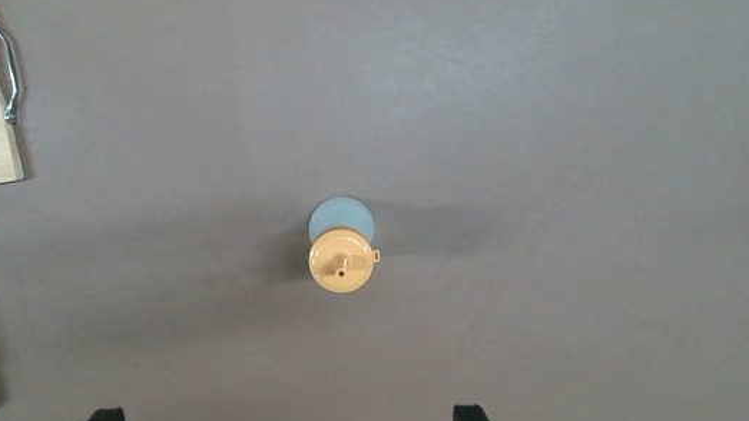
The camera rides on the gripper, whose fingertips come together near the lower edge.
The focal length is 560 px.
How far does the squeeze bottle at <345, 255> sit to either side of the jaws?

right 2.7 centimetres

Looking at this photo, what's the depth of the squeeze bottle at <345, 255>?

44.8 centimetres

